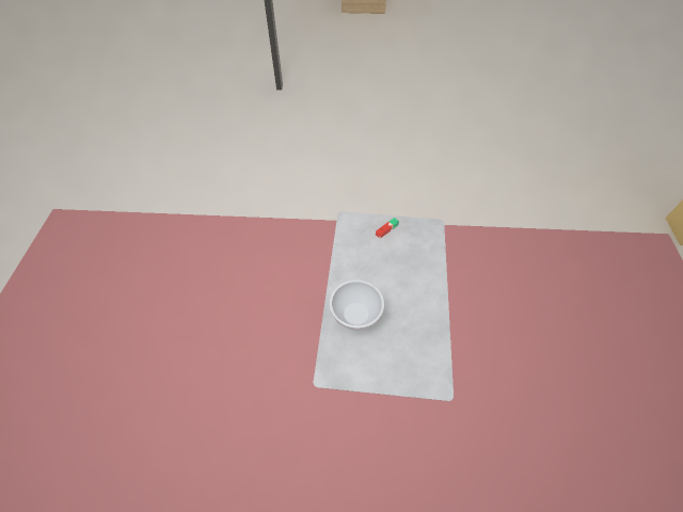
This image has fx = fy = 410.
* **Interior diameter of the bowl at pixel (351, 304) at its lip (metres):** 0.097
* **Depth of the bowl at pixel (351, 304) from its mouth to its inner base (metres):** 0.043
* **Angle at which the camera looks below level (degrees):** 54
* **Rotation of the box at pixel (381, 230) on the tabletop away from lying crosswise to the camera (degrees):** 42
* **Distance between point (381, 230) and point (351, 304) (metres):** 0.202
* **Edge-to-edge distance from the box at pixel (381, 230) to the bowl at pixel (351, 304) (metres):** 0.158
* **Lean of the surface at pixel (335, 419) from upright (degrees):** 90
